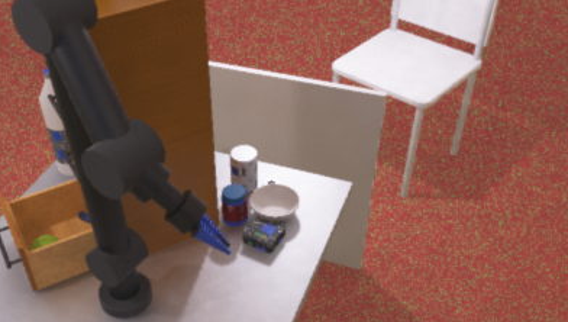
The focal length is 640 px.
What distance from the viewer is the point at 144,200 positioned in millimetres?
1017

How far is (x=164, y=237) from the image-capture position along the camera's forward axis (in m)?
1.54

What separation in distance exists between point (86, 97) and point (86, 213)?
699 millimetres

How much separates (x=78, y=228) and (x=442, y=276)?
4.428 feet

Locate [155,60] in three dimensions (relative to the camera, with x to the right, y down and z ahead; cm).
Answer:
(-25.3, -19.8, 126.6)

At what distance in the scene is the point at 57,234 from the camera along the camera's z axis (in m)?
1.57

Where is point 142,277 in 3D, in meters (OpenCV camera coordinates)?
(-0.323, 0.266, 1.437)

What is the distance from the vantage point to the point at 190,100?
1.37 m

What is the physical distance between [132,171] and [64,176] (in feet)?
2.92

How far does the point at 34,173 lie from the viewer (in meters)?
2.78

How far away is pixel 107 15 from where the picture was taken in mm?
1164

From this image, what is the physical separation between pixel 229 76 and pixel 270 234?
676 mm

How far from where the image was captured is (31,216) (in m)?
1.55

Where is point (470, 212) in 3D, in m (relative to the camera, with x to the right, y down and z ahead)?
(0.724, 0.206, 2.630)

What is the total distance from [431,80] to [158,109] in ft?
4.74

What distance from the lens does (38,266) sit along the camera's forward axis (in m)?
1.40

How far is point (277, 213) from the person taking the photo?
1.66 metres
